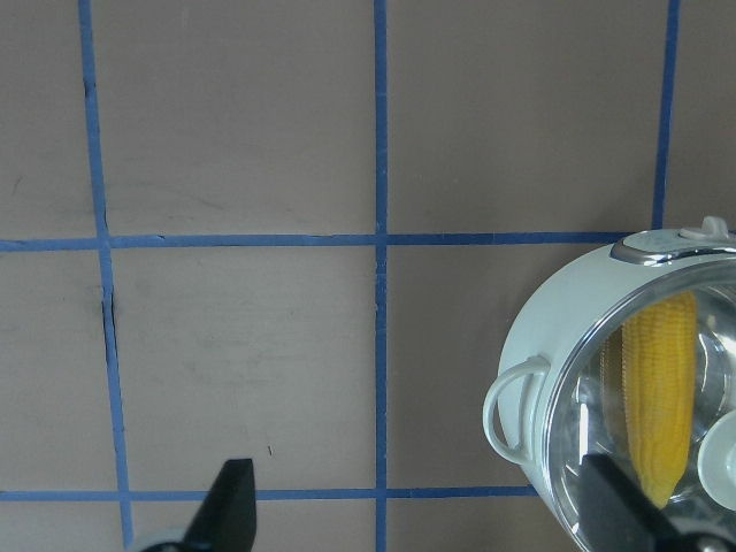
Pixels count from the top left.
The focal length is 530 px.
Compute the norm of the vector from the corn located at column 661, row 392 to the spot at column 431, row 217. Reply in plain English. It's about 22.1cm.
Can you tell how far the spot at column 526, row 158 is from the camera? Reply in plain English. The depth is 45.1cm.
distance from the spot at column 146, row 131 to the spot at column 526, row 158? Reply in plain English. 32.0cm or so.
What's the camera's distance to the corn located at column 661, row 392? Reply in plain English. Depth: 38.6cm.
Quick one: depth of the spot at column 672, row 52? Reply in plain English. I'd estimate 43.9cm.
Estimate how far from the lens the spot at column 431, row 217 is. Reply in plain English. 45.8cm from the camera.
